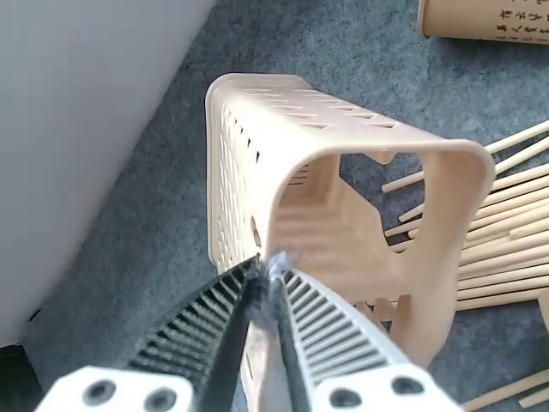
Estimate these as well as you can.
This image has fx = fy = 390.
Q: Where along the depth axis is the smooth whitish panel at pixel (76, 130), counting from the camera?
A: 37.9 cm
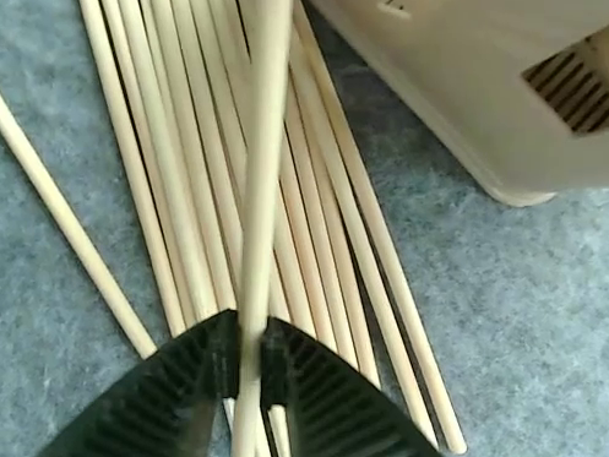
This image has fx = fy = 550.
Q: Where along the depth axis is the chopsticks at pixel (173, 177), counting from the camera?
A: 17.6 cm
